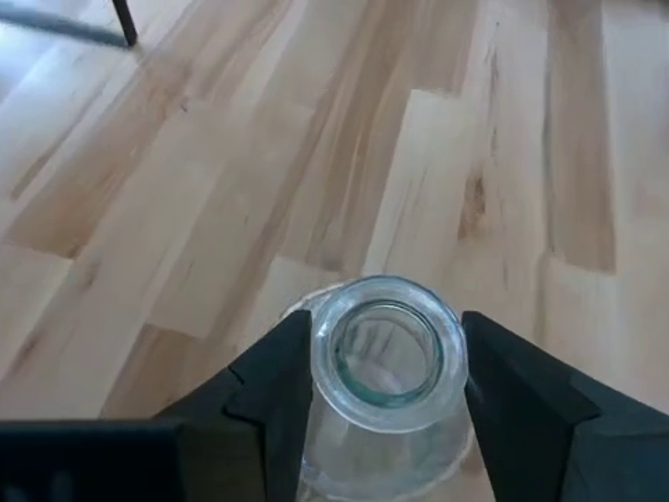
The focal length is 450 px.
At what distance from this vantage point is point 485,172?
263 mm

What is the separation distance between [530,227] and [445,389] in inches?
7.02

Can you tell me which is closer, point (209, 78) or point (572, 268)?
point (572, 268)

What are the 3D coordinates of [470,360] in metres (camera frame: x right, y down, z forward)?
(0.029, 0.023, 0.095)

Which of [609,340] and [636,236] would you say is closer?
[609,340]

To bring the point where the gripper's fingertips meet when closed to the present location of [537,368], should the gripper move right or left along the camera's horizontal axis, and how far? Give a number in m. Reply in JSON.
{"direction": "right", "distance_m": 0.020}

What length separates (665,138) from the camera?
0.290 meters

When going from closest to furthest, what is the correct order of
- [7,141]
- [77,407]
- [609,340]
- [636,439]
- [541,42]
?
[636,439] → [77,407] → [609,340] → [7,141] → [541,42]

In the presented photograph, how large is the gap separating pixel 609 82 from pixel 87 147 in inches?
13.51

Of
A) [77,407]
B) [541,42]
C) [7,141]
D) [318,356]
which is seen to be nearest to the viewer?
[318,356]

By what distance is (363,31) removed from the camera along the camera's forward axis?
31.9 centimetres

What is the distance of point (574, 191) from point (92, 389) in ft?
0.885

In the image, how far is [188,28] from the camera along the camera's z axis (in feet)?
1.002

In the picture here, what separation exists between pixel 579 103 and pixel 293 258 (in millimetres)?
226

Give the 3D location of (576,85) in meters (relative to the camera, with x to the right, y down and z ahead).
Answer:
(0.170, -0.116, 0.309)

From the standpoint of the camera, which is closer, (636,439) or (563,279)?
(636,439)

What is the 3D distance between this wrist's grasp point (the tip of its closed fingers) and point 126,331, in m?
0.142

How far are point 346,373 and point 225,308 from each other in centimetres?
12.6

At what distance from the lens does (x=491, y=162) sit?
267 millimetres

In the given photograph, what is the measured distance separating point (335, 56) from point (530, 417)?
0.282 m

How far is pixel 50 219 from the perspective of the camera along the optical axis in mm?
227

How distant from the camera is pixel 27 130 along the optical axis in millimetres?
253

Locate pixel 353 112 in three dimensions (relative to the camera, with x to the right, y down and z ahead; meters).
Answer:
(0.012, -0.085, 0.279)

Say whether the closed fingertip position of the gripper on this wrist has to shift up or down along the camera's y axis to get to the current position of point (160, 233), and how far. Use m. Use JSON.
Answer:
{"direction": "up", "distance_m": 0.029}

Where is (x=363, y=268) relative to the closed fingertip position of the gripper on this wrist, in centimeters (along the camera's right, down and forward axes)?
(0.0, -1.1, 11.7)

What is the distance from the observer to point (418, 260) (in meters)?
0.231

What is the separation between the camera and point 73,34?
29.4 cm
